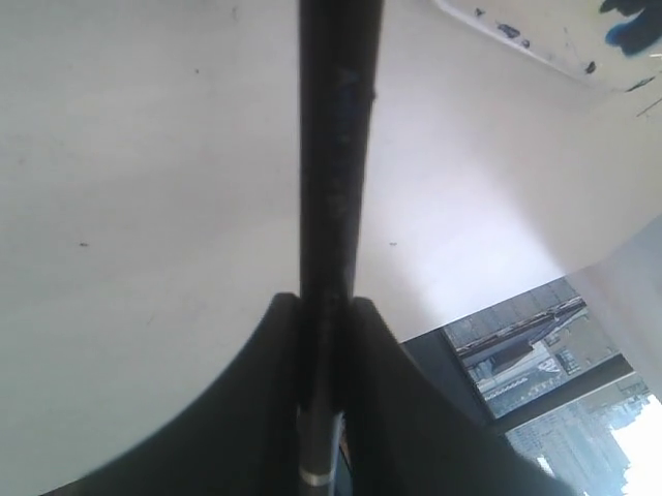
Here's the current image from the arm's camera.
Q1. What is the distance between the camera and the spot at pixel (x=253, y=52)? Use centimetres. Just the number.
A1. 15.2

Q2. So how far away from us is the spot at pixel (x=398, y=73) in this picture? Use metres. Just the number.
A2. 0.187

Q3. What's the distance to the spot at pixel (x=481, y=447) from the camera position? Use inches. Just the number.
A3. 2.7

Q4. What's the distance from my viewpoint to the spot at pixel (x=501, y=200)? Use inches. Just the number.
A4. 12.7

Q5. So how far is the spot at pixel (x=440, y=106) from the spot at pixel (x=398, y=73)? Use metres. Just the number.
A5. 0.035

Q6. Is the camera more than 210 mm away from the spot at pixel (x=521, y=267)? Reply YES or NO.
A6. YES.

